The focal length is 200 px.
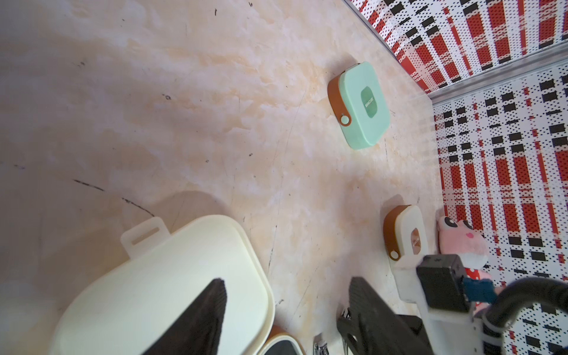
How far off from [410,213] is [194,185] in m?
0.342

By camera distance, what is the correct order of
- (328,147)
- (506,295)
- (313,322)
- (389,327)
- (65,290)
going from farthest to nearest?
(328,147) → (313,322) → (506,295) → (65,290) → (389,327)

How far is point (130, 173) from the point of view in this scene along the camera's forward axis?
128mm

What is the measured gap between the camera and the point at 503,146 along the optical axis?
548 millimetres

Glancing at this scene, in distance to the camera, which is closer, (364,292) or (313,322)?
(364,292)

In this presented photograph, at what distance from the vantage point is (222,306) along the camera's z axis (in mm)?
93

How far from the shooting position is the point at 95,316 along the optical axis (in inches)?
4.34

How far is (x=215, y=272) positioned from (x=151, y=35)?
0.561 feet

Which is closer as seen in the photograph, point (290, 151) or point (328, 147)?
point (290, 151)

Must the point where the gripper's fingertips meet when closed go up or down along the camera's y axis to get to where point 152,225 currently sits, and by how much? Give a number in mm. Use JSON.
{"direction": "up", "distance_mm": 20}

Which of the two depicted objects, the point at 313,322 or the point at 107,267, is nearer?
the point at 107,267

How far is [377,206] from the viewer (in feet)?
1.068

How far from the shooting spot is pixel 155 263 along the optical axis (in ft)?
0.427

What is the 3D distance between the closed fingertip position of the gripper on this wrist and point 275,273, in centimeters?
9.9

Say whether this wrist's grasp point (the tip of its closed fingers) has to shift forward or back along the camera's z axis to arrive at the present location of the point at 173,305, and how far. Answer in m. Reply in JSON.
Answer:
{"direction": "forward", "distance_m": 0.038}

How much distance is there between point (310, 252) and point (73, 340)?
18.0 centimetres

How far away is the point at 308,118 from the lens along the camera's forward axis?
244mm

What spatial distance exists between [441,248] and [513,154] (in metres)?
0.320

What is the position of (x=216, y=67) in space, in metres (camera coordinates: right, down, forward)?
(-0.061, -0.088, 0.174)

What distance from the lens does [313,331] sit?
208 mm

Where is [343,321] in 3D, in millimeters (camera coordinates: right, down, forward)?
(65, 157, 229)

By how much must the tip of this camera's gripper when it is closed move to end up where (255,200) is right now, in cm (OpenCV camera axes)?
(-2.9, -2.9, 8.8)

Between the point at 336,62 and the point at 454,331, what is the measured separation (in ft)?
1.023

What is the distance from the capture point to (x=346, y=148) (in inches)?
11.35

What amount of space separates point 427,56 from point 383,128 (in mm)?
388

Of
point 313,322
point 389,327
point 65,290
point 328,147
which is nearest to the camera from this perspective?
point 389,327

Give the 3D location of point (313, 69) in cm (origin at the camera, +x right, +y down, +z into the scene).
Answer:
(3.5, -13.0, 26.1)
